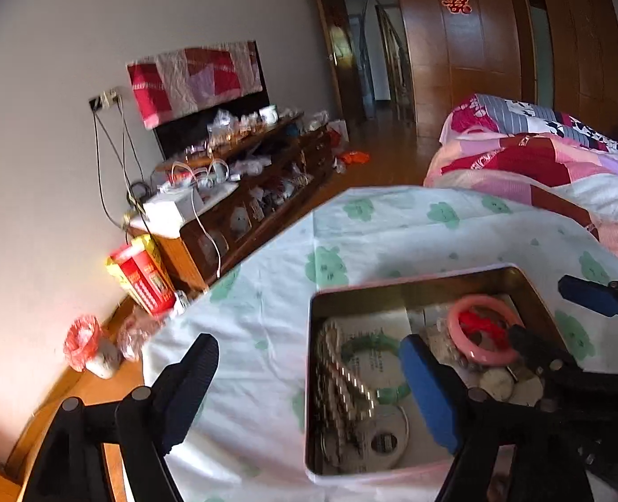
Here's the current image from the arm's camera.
How far is the surface at (375, 113) beyond the surface at (321, 281) as seen from the camera? I need it in cm. Approx. 360.1cm.
In terms of distance from the camera, does the open metal tin @ (394, 284) exceed the surface at (428, 459)? Answer yes or no. Yes.
Between the small bin @ (87, 349) and the open metal tin @ (394, 284), how far is it? I need it in cm. Approx. 114.6cm.
Is the distance from the camera to the surface at (138, 238) greater than the distance to the small bin @ (87, 349)? Answer yes or no. Yes.
Camera distance of the red box @ (145, 277)? I need it in cm. Approx. 103.6cm.
Is the surface at (344, 444) further away from the camera than the surface at (364, 274)? Answer yes or no. No.
depth from camera for the surface at (242, 179)
I need it in cm. Approx. 121.0cm.
